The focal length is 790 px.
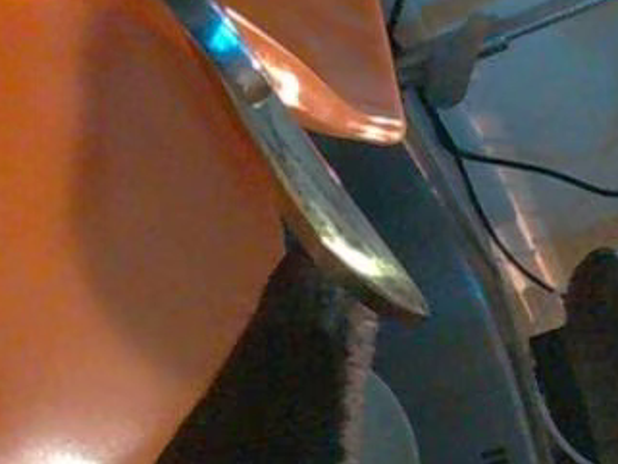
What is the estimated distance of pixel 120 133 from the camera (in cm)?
18.1

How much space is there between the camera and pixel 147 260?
170 mm

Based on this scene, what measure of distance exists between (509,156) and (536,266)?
0.600ft

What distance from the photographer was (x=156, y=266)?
171 millimetres

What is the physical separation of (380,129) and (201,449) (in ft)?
0.359

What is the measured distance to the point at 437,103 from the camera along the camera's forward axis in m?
0.505

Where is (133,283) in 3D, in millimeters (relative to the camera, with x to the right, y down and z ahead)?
(-35, 11, 164)

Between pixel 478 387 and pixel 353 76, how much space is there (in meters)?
0.476

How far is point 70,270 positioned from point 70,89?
0.142 ft

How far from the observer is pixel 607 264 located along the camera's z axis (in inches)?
3.62

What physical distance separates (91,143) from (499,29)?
0.393m

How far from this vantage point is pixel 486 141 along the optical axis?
66.2 centimetres

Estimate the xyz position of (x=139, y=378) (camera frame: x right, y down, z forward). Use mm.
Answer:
(-32, 28, 154)

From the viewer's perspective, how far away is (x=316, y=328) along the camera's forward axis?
0.259 feet

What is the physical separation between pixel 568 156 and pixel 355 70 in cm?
55.1

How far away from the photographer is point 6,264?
14.2cm

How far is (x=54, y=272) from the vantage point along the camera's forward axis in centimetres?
15.0

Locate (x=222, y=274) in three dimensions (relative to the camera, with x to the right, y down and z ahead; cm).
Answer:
(-2.0, 1.0, 18.5)
